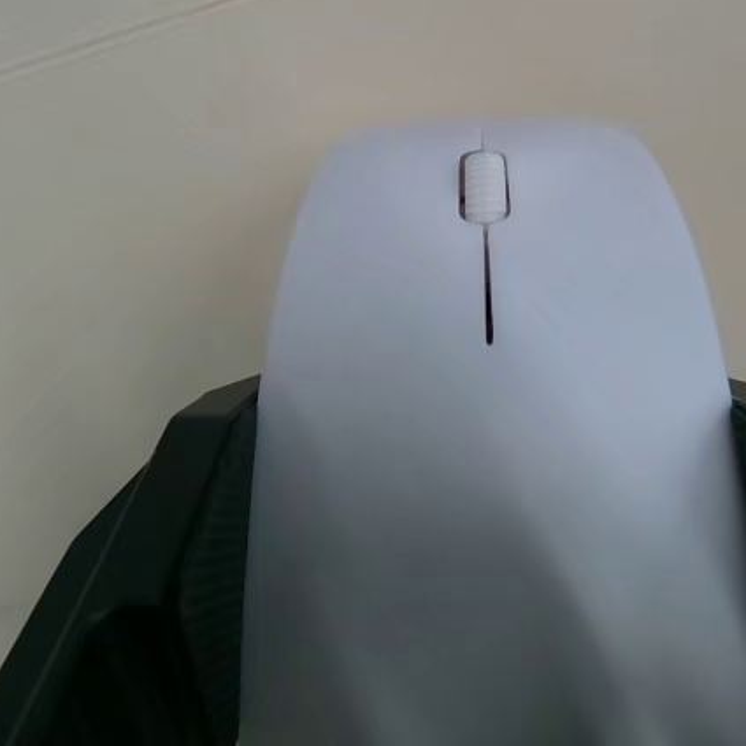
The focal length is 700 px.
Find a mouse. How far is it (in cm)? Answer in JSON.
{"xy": [501, 557], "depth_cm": 7.3}
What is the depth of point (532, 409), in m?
0.079
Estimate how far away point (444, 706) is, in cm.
7.1
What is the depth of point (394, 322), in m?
0.086
